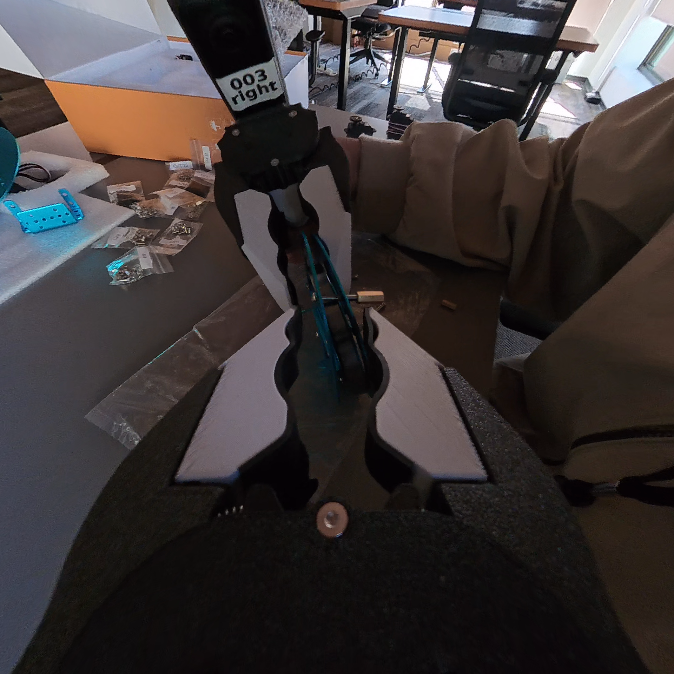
How far do you reckon the orange box @ (x=138, y=109) is from the blue bracket @ (x=47, y=215)?
7.8 in
How much more depth does the orange box @ (x=138, y=109) have than the beige sleeve @ (x=510, y=200)?
3.8 in
how much deeper in the frame is the spot at (x=588, y=488) than the blue disc assembly @ (x=325, y=330)
1.1 in
Estimate the distance from the camera to the spot at (x=664, y=506).
6.0 in
